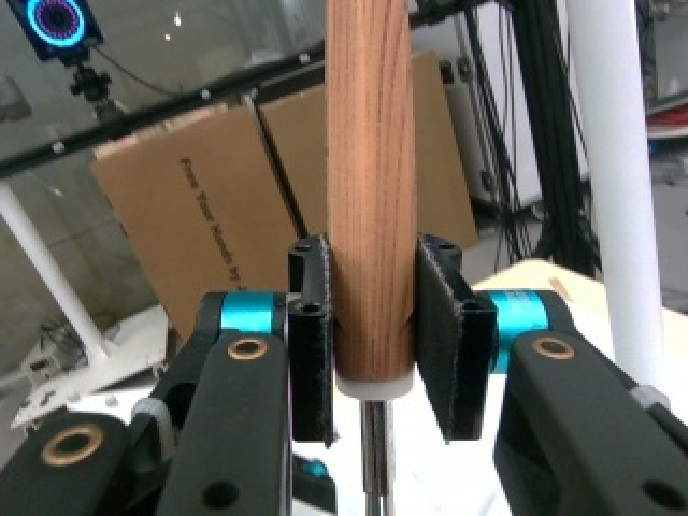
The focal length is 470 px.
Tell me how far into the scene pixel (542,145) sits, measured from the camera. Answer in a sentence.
The range from the camera to pixel (542,145) is 129.9 centimeters.

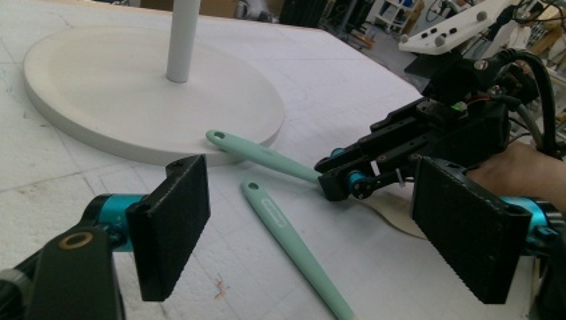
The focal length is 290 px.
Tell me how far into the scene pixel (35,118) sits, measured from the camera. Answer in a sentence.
The range from the camera to pixel (35,118) is 18.6 centimeters.

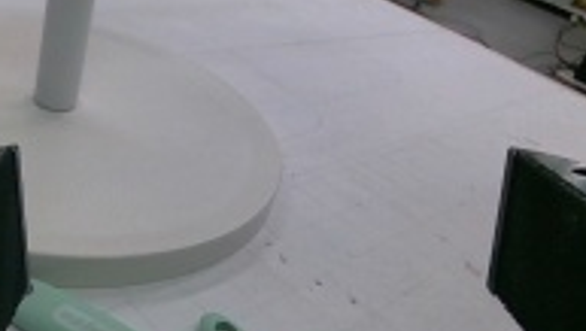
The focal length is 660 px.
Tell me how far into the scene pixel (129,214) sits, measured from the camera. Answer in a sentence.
The range from the camera to pixel (129,214) is 23.1 centimeters.

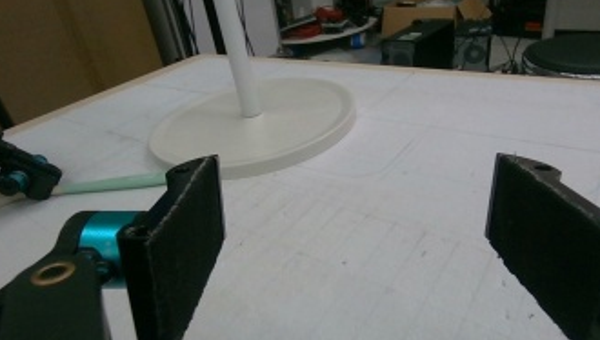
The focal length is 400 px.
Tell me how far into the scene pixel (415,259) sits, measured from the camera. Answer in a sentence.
The range from the camera to pixel (415,259) is 21.7 centimeters.

